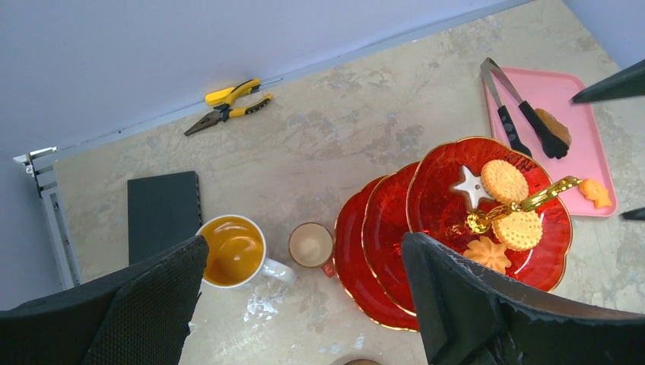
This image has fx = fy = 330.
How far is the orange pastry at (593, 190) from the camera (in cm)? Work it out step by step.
Real size: about 6.4 cm
Edge pixels: (583, 180), (609, 206)
Size in the image = sqrt((609 - 583)^2 + (206 - 180)^2) = 37 px
Distance from the camera = focal length * real size / size in the image = 330 * 6.4 / 37 = 57.1 cm
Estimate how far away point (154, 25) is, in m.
0.434
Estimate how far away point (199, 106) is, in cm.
57.9
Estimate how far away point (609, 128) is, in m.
0.655
